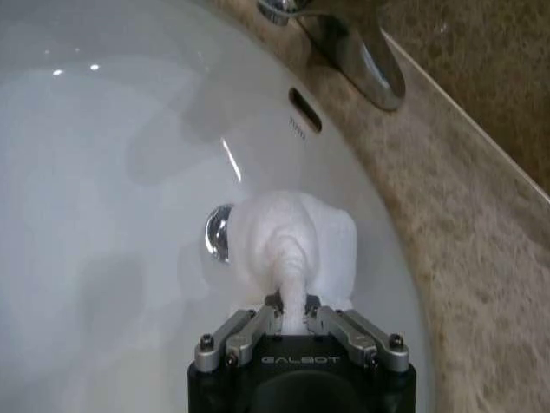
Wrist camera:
The towel at (297, 251) is at a depth of 192 mm.
The surface at (420, 40) appears at a camera distance of 275 mm.
The surface at (500, 314) sits 197 mm from the camera.
The actual distance between the surface at (500, 314) and the surface at (480, 304) is close to 16 mm.
The z-distance from the camera to the surface at (480, 304) is 196 mm.
The camera is separated from the surface at (532, 388) by 179 mm.
The range from the camera to the surface at (378, 174) is 234 mm.
The surface at (321, 254) appears at a camera distance of 208 mm.
